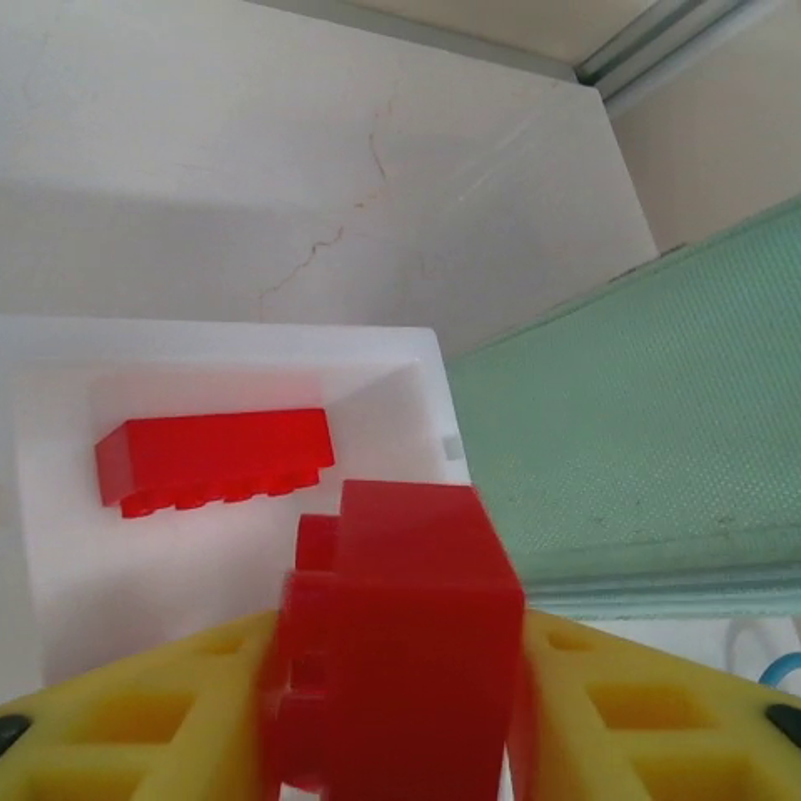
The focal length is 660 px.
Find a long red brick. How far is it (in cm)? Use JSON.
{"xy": [216, 459], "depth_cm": 18.7}
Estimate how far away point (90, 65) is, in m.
0.241
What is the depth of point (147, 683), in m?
0.071
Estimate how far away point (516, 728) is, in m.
0.084
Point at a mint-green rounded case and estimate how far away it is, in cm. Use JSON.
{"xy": [700, 401], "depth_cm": 16.6}
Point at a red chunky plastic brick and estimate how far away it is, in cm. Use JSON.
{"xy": [391, 643], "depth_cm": 7.2}
